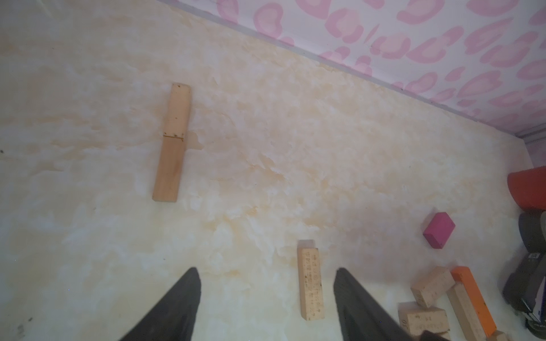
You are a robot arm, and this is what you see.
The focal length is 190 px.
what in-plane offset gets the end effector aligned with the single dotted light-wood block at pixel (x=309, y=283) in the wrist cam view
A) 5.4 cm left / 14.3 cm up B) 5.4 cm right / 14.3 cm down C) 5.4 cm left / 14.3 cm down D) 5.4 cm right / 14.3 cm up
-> B
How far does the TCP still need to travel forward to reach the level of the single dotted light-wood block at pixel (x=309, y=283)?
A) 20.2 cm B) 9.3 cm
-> B
